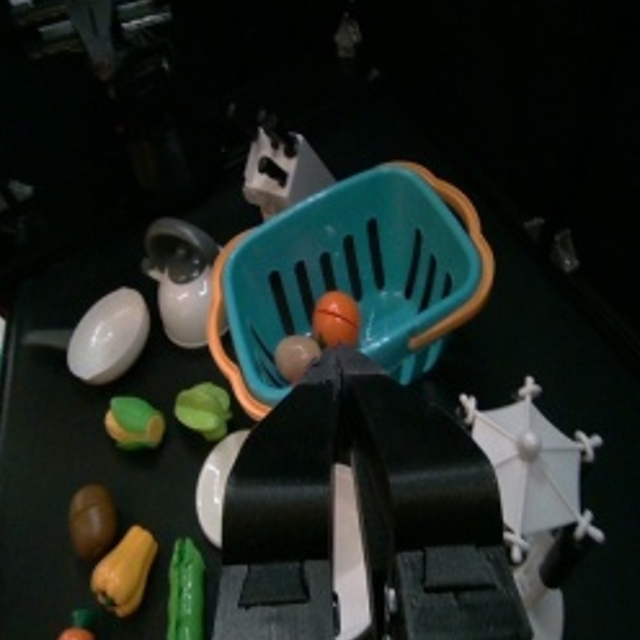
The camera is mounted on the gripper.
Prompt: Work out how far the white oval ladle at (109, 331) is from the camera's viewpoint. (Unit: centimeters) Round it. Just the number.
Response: 59

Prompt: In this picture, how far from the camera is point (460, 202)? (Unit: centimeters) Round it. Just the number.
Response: 43

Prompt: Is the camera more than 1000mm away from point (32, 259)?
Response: No

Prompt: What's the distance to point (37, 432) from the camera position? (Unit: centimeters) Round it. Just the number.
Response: 55

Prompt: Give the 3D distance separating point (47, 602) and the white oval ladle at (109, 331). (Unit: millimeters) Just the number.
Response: 267

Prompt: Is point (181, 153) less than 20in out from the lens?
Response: No

